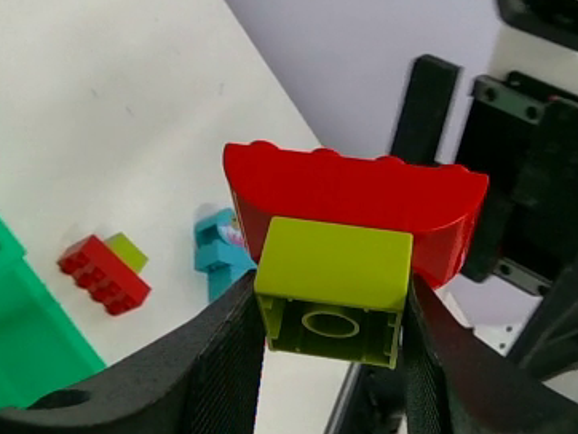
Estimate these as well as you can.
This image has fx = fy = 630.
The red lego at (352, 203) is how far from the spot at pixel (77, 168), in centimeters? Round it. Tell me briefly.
About 44 centimeters, straight-line.

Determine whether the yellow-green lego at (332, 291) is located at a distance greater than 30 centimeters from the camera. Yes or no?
No.

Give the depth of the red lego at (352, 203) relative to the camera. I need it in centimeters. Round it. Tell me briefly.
Around 14 centimeters.

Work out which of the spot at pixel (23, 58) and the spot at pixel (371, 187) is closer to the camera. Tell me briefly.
The spot at pixel (371, 187), by the look of it.

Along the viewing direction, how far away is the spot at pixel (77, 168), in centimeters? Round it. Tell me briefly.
Approximately 53 centimeters.

